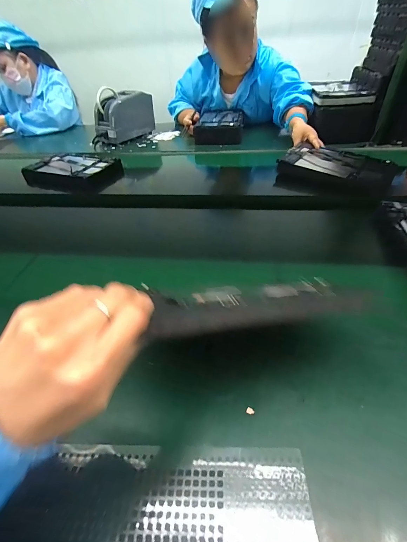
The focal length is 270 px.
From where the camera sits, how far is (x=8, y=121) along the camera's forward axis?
3.795 feet

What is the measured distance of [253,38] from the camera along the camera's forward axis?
83.0 cm

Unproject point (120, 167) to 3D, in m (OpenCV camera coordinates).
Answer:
(-0.254, -0.318, 0.817)

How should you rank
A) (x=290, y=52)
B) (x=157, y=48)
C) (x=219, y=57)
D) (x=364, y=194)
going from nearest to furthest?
1. (x=364, y=194)
2. (x=219, y=57)
3. (x=290, y=52)
4. (x=157, y=48)

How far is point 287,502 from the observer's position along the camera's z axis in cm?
21.8

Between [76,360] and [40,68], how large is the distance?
5.269 feet

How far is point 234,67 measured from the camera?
885mm

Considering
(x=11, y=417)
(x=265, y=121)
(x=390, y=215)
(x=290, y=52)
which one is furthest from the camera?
(x=290, y=52)

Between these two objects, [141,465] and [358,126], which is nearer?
[141,465]

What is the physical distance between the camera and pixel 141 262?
0.68 m

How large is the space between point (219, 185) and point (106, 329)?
1.19 m

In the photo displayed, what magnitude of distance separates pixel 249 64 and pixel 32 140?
3.279 ft

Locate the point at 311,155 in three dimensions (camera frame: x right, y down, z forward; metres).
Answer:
(0.282, -0.303, 0.696)

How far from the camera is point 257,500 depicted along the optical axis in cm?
22.1

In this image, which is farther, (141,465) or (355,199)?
(355,199)

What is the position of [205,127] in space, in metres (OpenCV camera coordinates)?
(0.006, -0.477, 0.884)

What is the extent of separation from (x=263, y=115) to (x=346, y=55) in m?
1.14

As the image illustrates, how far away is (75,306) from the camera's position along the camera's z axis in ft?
0.48

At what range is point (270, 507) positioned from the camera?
217 millimetres

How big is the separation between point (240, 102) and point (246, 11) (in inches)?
9.66

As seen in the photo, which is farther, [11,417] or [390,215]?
[390,215]

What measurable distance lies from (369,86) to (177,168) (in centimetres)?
73.7

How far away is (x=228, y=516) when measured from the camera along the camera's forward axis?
8.45 inches
